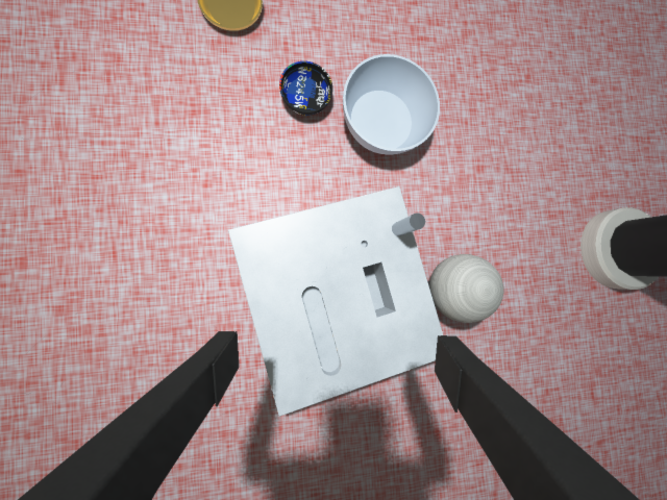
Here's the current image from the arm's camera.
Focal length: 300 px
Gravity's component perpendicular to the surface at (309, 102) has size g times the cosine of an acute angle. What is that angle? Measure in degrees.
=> 0
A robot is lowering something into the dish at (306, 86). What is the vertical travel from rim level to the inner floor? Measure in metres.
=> 0.015
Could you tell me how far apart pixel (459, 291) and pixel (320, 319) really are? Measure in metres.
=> 0.120
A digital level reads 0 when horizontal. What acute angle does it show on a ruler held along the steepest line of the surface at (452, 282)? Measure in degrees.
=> 50
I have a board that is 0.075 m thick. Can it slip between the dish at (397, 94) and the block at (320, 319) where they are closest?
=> No.
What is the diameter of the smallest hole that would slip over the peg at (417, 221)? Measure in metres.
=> 0.012
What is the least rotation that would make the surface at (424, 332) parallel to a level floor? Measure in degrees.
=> 0
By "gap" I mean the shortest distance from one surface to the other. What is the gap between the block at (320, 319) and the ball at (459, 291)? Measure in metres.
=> 0.007
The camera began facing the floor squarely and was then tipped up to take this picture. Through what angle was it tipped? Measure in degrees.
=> 9
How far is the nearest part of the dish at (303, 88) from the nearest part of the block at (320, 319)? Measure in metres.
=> 0.094
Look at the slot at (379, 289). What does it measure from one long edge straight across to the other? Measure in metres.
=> 0.018
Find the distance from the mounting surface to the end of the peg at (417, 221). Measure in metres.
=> 0.041
